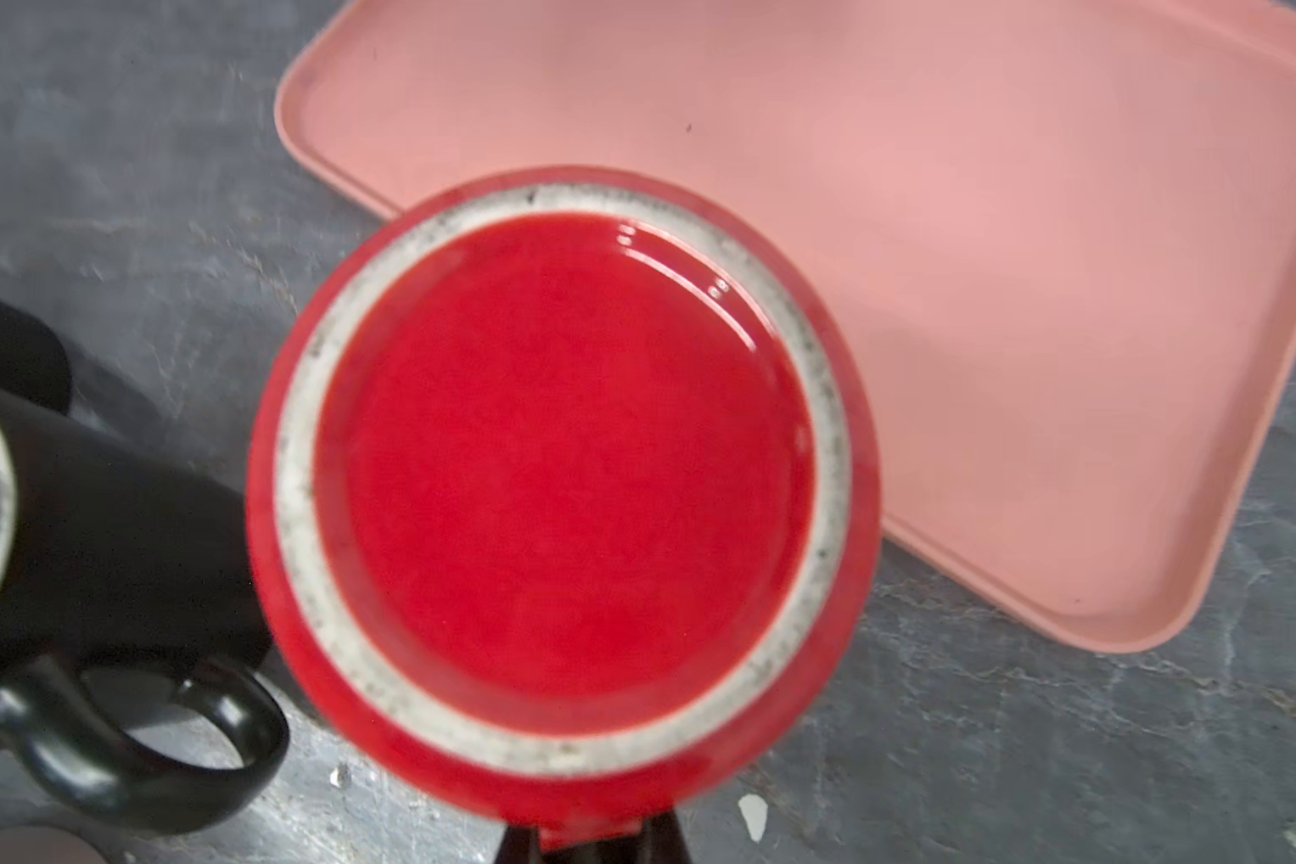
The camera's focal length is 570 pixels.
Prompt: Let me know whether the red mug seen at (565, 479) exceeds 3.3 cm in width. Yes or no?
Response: yes

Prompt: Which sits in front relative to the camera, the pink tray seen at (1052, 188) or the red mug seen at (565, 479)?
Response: the red mug

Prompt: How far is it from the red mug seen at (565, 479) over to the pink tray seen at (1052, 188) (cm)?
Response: 26.5 cm

